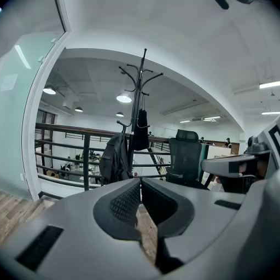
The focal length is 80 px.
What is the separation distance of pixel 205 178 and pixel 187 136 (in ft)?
3.691

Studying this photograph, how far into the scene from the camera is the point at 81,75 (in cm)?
238.9

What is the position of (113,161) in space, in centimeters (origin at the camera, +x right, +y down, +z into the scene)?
(-16.5, 13.6, 48.3)

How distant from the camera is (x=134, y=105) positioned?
0.630 metres

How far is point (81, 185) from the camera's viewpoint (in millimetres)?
918

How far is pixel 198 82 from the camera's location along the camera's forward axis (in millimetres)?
1278

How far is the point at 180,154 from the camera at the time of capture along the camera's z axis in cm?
105.6

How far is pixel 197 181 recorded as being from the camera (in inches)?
39.05

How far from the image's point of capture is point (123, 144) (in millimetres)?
561

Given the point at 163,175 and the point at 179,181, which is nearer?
the point at 179,181

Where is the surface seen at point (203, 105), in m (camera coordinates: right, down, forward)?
(3.708, -1.973, 3.908)

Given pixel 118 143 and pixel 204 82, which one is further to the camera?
pixel 204 82

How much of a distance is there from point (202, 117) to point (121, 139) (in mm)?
6689

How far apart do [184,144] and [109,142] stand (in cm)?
99.8

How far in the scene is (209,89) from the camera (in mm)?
1416

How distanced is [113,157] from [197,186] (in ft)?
3.597

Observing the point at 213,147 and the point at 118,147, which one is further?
the point at 213,147
